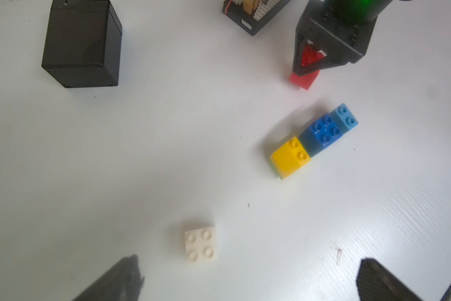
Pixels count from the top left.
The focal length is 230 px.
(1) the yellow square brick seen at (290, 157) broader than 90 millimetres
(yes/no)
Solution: no
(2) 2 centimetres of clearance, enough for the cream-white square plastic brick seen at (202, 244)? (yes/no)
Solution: no
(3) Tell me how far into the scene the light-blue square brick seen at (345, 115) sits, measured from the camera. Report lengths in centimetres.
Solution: 28.5 centimetres
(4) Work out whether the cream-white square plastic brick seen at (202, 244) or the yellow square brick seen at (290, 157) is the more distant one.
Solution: the yellow square brick
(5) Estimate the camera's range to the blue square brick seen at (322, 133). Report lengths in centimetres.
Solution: 26.8 centimetres
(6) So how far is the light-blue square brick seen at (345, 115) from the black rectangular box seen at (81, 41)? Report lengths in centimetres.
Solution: 33.7 centimetres
